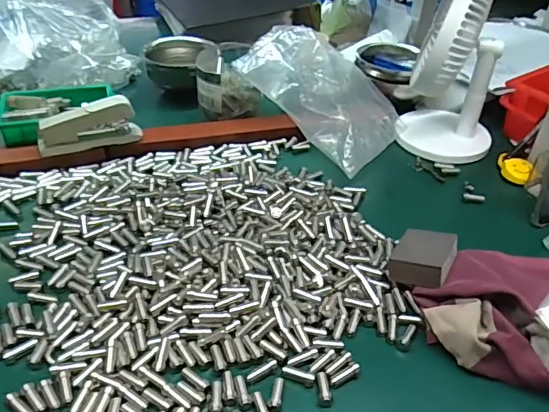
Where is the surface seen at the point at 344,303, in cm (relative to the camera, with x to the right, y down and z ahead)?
(6.5, 9.0, 45.8)

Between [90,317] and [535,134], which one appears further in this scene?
[535,134]

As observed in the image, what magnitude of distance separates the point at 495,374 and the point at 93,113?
513 millimetres

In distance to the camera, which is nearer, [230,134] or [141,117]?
[230,134]

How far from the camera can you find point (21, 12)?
74.2cm

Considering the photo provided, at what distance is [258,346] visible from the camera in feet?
1.38

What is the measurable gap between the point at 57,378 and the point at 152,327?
0.269 ft

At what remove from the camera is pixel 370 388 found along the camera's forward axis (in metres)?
0.40

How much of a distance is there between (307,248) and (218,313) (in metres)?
0.12

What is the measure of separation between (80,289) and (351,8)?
0.72m

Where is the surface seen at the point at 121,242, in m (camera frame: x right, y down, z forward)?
(-0.159, 0.037, 0.514)

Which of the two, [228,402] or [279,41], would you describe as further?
[279,41]

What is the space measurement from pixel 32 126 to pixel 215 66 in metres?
0.27

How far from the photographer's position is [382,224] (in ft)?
2.60

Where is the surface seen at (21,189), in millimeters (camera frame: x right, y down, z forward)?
(-292, -20, 572)

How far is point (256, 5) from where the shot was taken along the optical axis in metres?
1.05

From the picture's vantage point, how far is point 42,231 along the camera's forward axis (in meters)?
0.51

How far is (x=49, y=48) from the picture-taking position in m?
0.76

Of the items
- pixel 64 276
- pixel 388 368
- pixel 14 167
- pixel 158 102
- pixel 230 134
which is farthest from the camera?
pixel 158 102

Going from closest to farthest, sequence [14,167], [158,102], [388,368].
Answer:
[388,368]
[14,167]
[158,102]

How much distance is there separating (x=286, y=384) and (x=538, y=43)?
744 millimetres

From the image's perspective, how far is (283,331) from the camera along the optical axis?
430mm

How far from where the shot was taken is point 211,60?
74.9 centimetres
